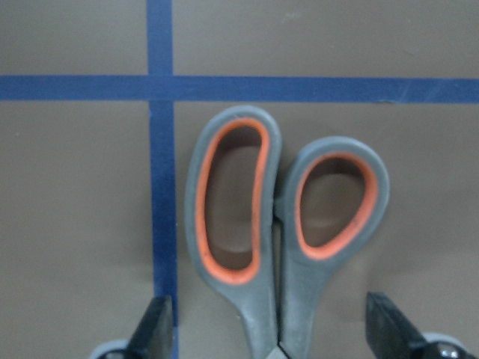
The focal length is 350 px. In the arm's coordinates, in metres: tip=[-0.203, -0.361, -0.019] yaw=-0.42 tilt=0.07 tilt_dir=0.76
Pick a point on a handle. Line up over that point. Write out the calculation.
Handle: at (308, 265)
Spot straight below the gripper: (266, 305)
Offset right in the image ≈ 0.015 m
Offset up in the image ≈ 0.025 m
Image right, in the arm's axes = (cos(yaw), sin(yaw)) = (cos(-0.42), sin(-0.42)) = (0.913, -0.408)
Image up, in the arm's axes = (-sin(yaw), cos(yaw)) = (0.408, 0.913)
Move = offset right × image right + offset up × image up = 0.015 × (0.913, -0.408) + 0.025 × (0.408, 0.913) = (0.024, 0.017) m
Target = tip + move = (-0.203, -0.361) + (0.024, 0.017) = (-0.179, -0.344) m
Distance to move = √(0.024² + 0.017²) = 0.029 m
Lined up before the move (within 0.02 m)? 0.029 ≥ 0.02, so no
